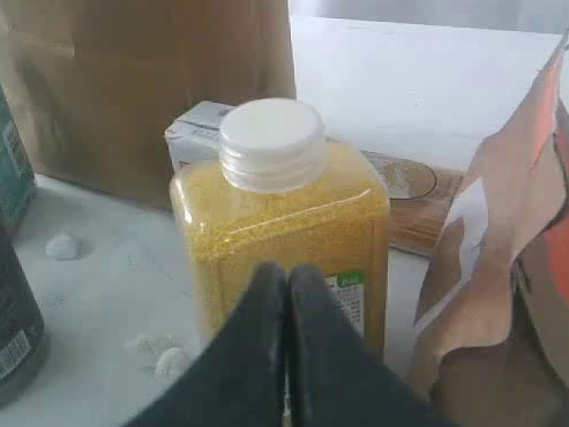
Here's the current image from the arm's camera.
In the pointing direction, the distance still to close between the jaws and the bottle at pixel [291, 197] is 3.6 in.
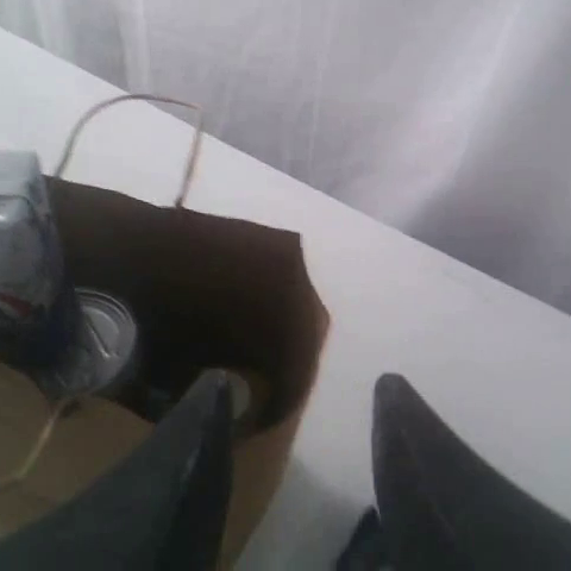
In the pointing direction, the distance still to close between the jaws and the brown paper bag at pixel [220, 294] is 8.8 in.
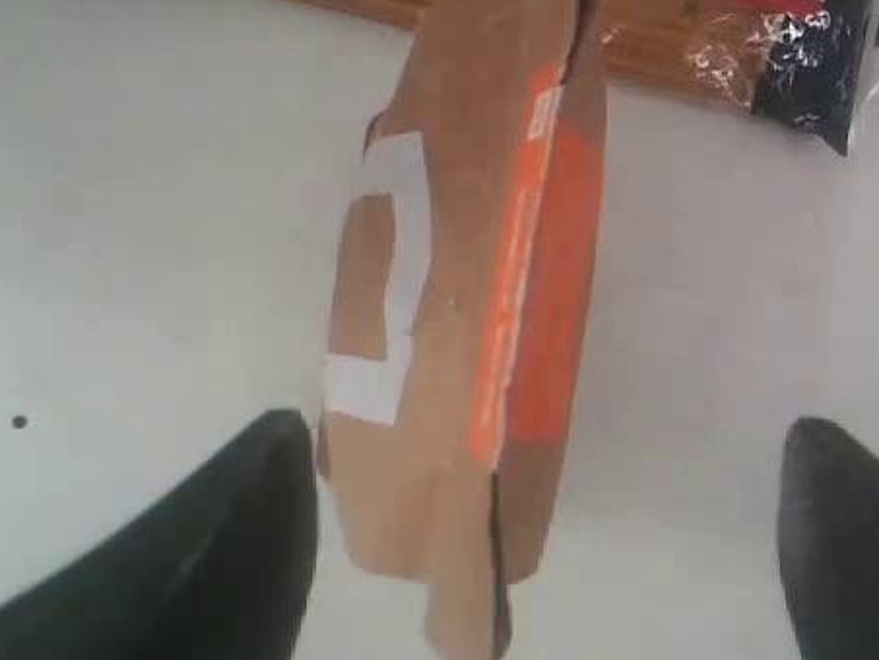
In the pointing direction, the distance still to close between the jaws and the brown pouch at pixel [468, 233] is 2.9 in.
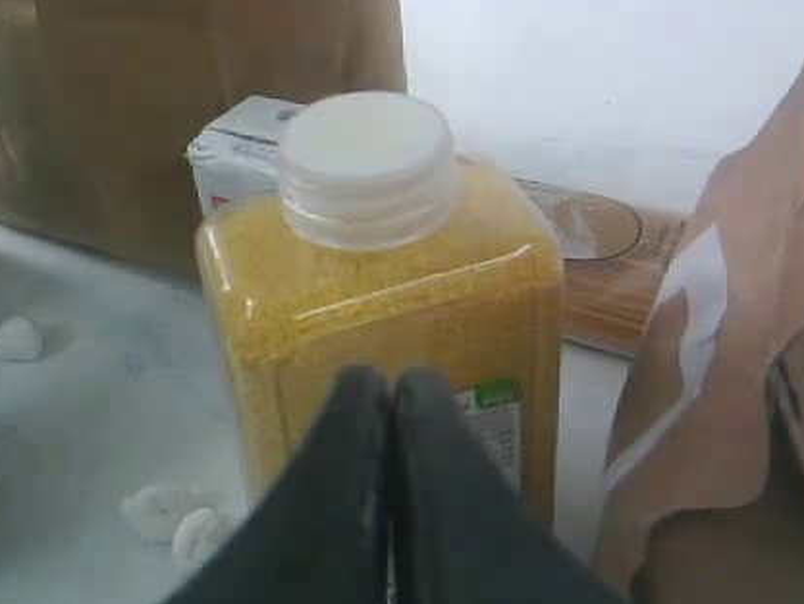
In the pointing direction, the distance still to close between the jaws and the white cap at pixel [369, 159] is 3.7 in.
